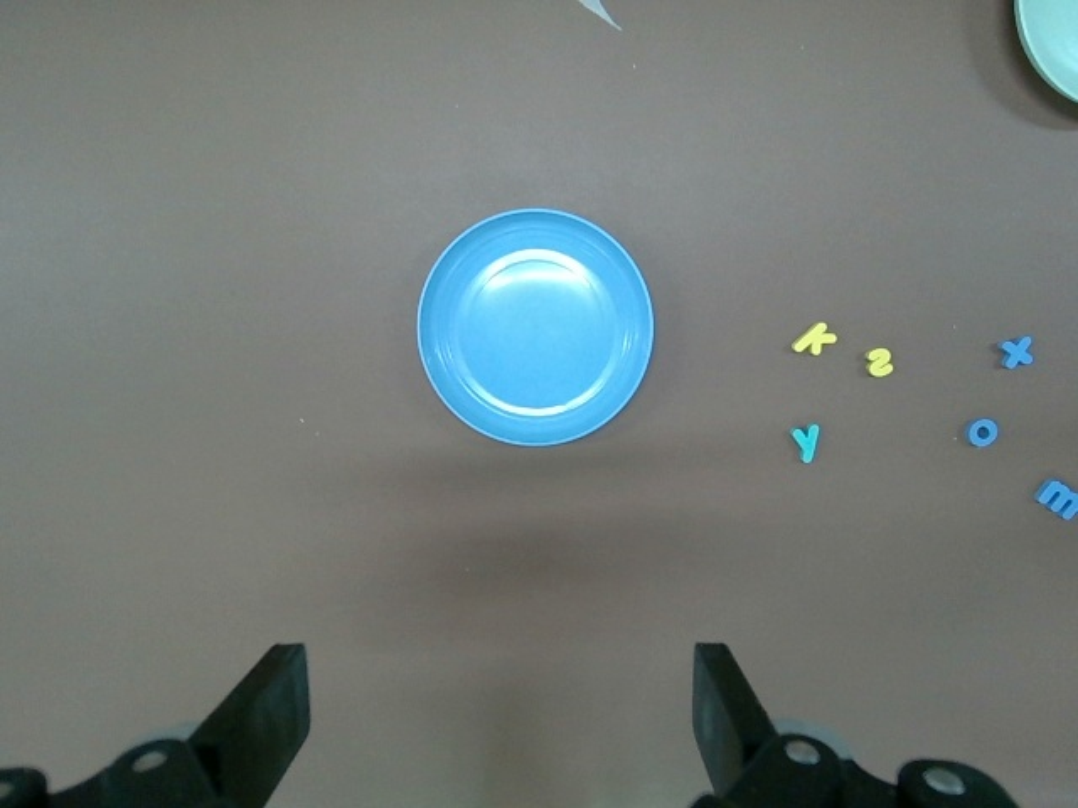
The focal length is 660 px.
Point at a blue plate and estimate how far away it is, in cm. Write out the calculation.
Position in the image: (536, 324)
Endpoints: (535, 209), (535, 445)
Size in the image = 445 - 209 = 236 px
Actual size: about 19.7 cm
Distance = focal length * actual size / size in the image = 660 * 19.7 / 236 = 55.1 cm
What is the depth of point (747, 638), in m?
0.612
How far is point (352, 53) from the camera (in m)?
0.535
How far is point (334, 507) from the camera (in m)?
0.599
